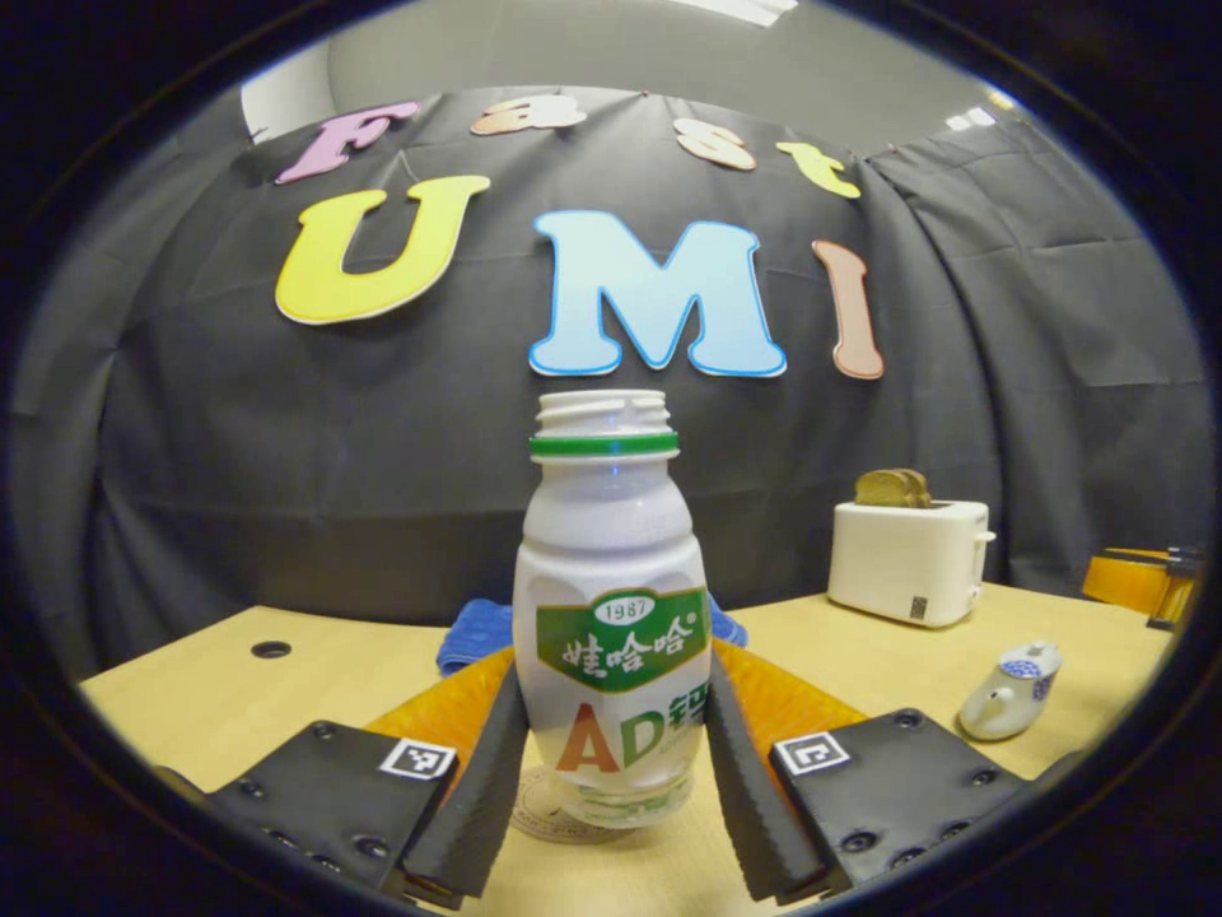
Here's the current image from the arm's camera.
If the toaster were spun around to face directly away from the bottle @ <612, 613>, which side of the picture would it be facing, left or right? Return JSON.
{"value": "right"}

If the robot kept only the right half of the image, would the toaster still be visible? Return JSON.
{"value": "yes"}

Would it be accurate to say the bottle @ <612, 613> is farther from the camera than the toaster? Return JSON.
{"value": "no"}

